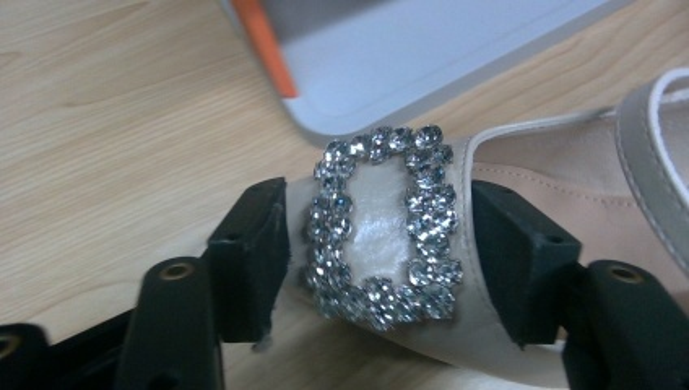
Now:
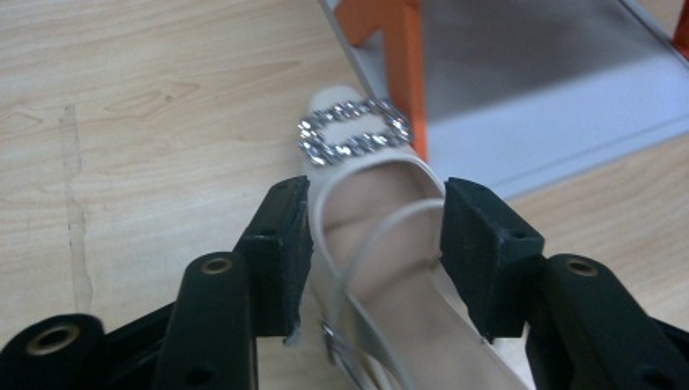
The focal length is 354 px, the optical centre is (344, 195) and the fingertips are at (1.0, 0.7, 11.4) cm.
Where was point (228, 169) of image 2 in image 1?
[51, 145]
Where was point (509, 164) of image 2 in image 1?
[415, 64]
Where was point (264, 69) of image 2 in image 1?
[102, 19]
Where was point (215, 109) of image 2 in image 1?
[38, 77]
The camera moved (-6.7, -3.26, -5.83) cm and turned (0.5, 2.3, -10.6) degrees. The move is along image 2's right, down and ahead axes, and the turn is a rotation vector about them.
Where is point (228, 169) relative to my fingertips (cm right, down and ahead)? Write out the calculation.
Match in image 1: (51, 145)
Lens distortion: small
Without the rotation = (51, 145) rotated by (-0.5, -2.3, 10.6) degrees = (41, 90)
Disparity in x = 41 - 228 = -187 px
Pixels from centre = 41 - 344 = -303 px
Depth = (focal length * move right - pixels from centre * move ahead) / disparity = (354 * (-6.7) - (-303) * (-5.83)) / (-187) = (-2371.8 - 1766.49) / (-187) = -4138.29 / (-187) = 22.1 cm
Right of the camera = (x - centre x) * depth / focal length = (228 - 344) * 22.1 / 354 = -7.2 cm
Down from the camera = (y - centre y) * depth / focal length = (169 - 195) * 22.1 / 354 = -1.6 cm
Offset = (right, down, depth) - fingertips = (-7.2, -1.6, 22.1) - (1.0, 0.7, 11.4) = (-8.2, -2.3, 10.7) cm
Between the fingers? no
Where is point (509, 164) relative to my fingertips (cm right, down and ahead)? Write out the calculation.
Match in image 1: (415, 64)
Lens distortion: small
Without the rotation = (415, 64) rotated by (-0.5, -2.3, 10.6) degrees = (422, 82)
Disparity in x = 422 - 509 = -87 px
Pixels from centre = 422 - 344 = 78 px
Depth = (focal length * move right - pixels from centre * move ahead) / disparity = (354 * (-6.7) - 78 * (-5.83)) / (-87) = (-2371.8 - (-454.74)) / (-87) = -1917.06 / (-87) = 22.0 cm
Right of the camera = (x - centre x) * depth / focal length = (509 - 344) * 22.0 / 354 = 10.3 cm
Down from the camera = (y - centre y) * depth / focal length = (164 - 195) * 22.0 / 354 = -1.9 cm
Offset = (right, down, depth) - fingertips = (10.3, -1.9, 22.0) - (1.0, 0.7, 11.4) = (9.3, -2.6, 10.6) cm
Between the fingers? no
